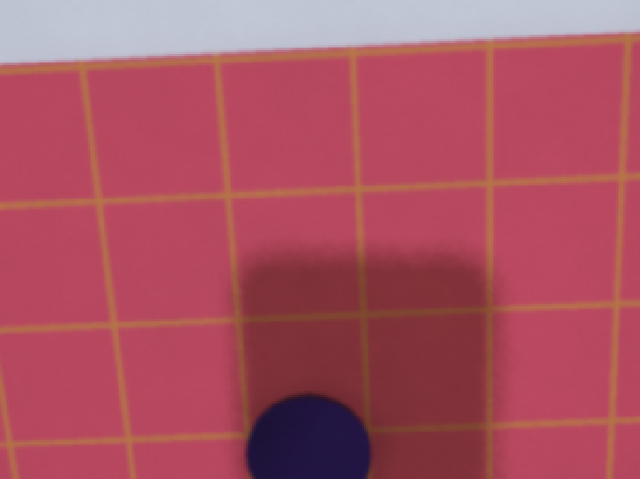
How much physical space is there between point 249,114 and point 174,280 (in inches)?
1.29

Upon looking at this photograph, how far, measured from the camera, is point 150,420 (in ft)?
0.46

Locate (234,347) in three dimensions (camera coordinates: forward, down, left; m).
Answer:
(0.138, 0.020, 0.016)

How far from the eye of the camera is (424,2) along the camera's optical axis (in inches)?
5.00

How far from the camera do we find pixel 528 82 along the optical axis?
127 mm

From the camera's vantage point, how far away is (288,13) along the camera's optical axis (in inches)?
5.04

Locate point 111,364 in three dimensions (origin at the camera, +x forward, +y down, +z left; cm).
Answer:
(13.9, 2.3, 3.9)

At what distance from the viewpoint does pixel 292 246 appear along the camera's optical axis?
0.13 meters

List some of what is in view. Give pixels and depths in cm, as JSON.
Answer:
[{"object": "coin", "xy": [308, 453], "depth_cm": 13.9}]

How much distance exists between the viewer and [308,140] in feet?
0.43

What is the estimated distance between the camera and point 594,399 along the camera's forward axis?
13.7 centimetres

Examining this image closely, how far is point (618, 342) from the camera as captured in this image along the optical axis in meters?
0.14
